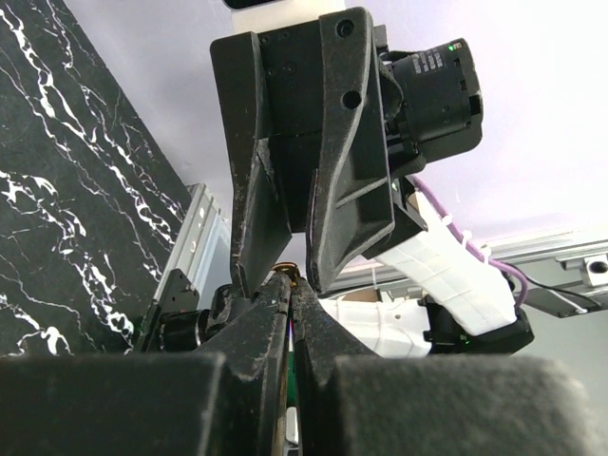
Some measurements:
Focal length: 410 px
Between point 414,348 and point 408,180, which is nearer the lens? point 408,180
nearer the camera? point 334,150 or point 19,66 point 334,150
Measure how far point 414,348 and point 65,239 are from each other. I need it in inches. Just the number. 15.5
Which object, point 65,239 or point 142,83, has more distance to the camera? point 142,83
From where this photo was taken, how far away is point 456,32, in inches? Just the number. 21.4
